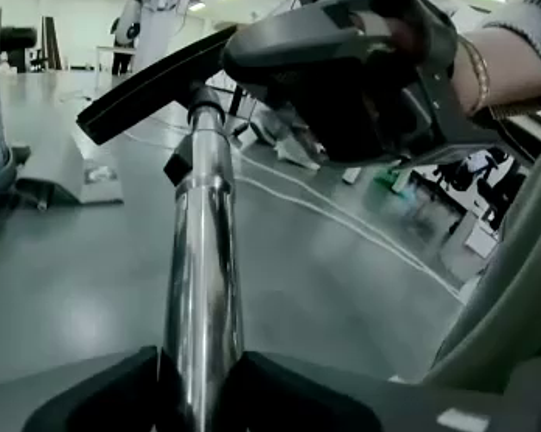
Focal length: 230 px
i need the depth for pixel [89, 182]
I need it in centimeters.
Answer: 51.2 cm
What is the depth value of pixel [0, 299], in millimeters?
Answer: 197 mm
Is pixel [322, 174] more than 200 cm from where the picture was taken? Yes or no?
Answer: no
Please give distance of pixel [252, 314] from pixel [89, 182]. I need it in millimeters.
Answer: 549 mm
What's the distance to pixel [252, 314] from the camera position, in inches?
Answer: 16.1 in
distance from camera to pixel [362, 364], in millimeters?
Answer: 416 mm
